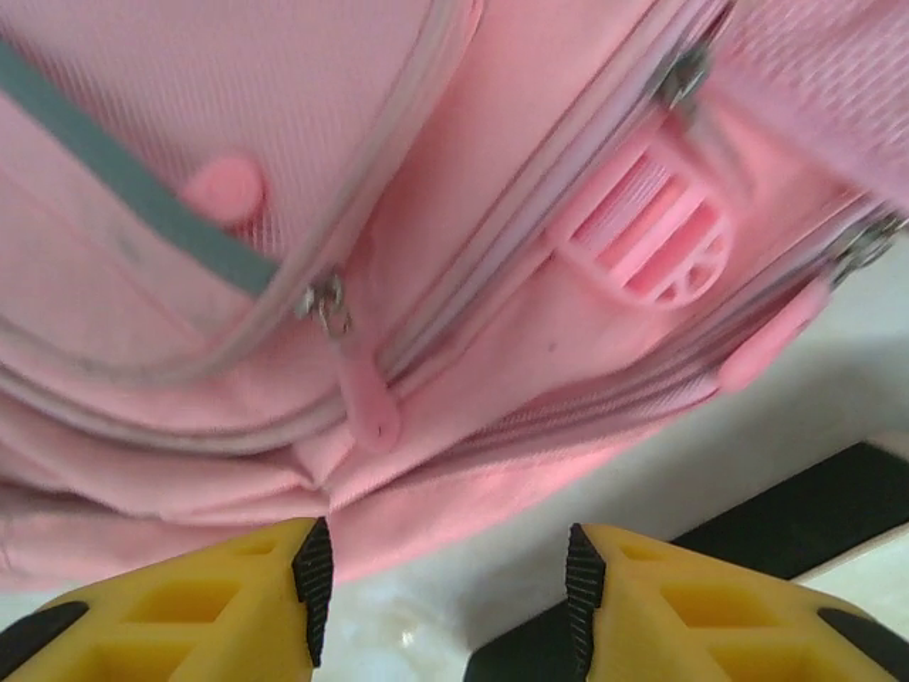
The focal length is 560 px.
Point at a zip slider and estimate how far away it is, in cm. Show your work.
Pixel: (374, 418)
Edges: (314, 283), (387, 451)
Size in the image = sqrt((387 - 314)**2 + (451 - 283)**2) = 183 px
True size ~ 4.4 cm
Distance = focal length * true size / size in the image = 560 * 4.4 / 183 = 13.5 cm
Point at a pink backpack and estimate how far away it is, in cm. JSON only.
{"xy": [374, 266], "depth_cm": 13.5}
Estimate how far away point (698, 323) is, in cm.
13.4
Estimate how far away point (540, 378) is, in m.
0.136
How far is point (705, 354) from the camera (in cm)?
13.1
